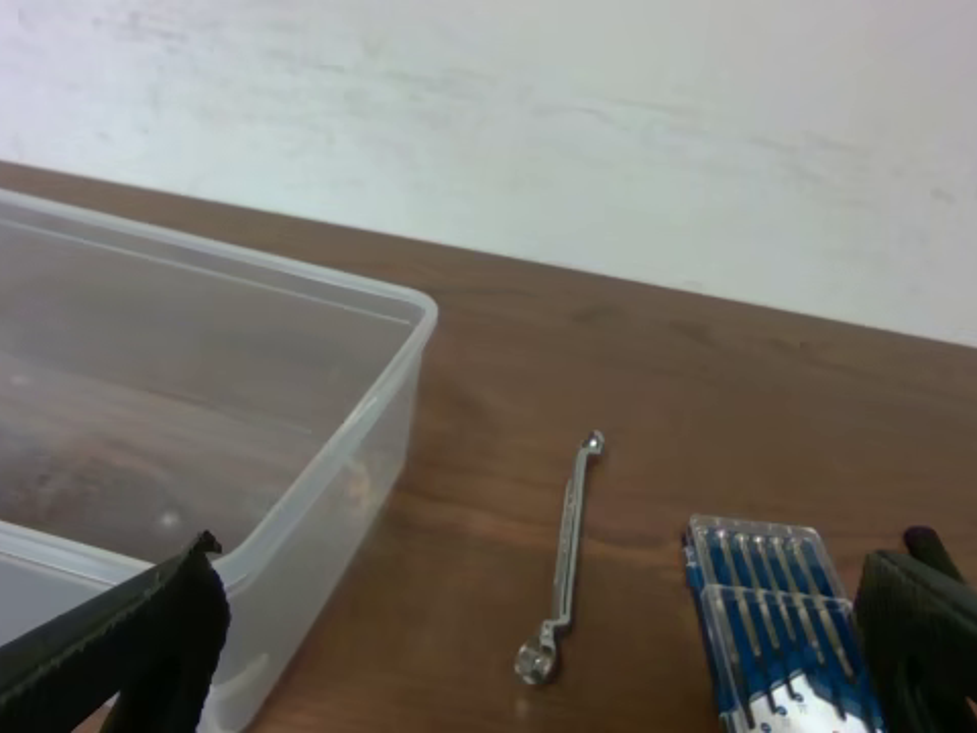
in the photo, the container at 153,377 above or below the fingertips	above
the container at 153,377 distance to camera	382 millimetres
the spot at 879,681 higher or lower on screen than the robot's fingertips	lower
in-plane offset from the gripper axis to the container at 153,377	left 222 millimetres, then down 95 millimetres
